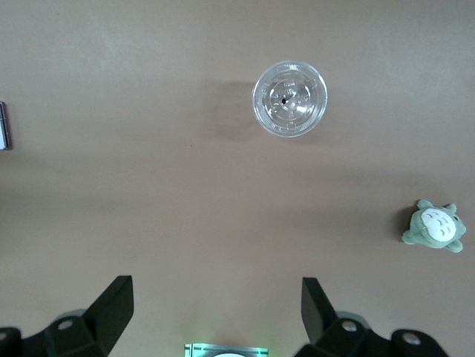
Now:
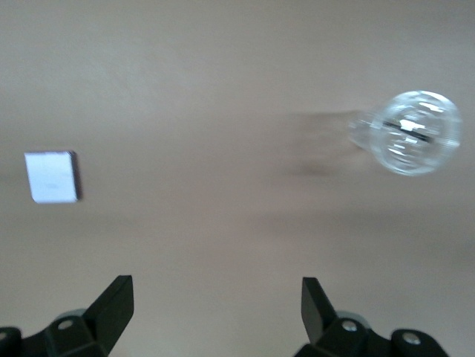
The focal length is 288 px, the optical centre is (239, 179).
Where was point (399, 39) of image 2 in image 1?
[307, 17]
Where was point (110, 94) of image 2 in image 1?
[37, 49]
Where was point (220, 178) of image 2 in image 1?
[141, 137]
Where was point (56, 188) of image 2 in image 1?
out of view
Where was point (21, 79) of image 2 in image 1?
out of view
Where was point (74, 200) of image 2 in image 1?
[3, 148]
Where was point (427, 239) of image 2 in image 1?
[329, 206]
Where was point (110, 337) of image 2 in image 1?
on the gripper
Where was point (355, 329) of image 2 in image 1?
on the gripper
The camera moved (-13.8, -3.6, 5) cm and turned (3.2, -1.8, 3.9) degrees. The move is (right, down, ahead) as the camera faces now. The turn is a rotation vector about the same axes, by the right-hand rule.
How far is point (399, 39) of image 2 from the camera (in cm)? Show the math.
In image 1: (307, 17)
Lens distortion: small
Corrected for the turn = (307, 17) rotated by (-3.2, 1.8, -3.9) degrees = (304, 32)
Disparity in x = 304 − 399 = -95 px
Pixels from centre = 304 − 239 = 65 px
Depth = (focal length × move right − pixels from centre × move ahead) ÷ disparity = (288 × (-13.8) − 65 × 5) ÷ (-95) = (-3974.4 − 325) ÷ (-95) = -4299.4 ÷ (-95) = 45.3 cm
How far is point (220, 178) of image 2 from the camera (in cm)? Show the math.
In image 1: (141, 137)
Lens distortion: small
Corrected for the turn = (141, 137) rotated by (-3.2, 1.8, -3.9) degrees = (149, 160)
Disparity in x = 149 − 220 = -71 px
Pixels from centre = 149 − 239 = -90 px
Depth = (focal length × move right − pixels from centre × move ahead) ÷ disparity = (288 × (-13.8) − (-90) × 5) ÷ (-71) = (-3974.4 − (-450)) ÷ (-71) = -3524.4 ÷ (-71) = 49.6 cm
